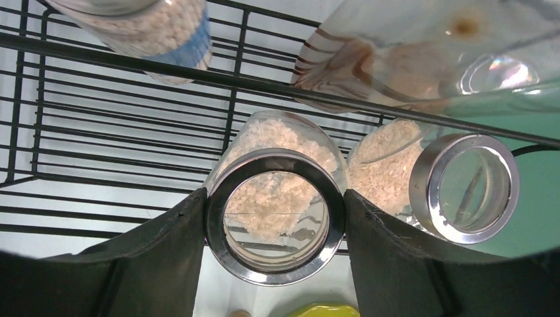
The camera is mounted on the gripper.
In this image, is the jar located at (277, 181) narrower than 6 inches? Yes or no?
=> yes
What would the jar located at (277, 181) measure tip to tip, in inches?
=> about 3.6 inches
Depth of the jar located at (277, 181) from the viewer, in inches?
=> about 5.7 inches
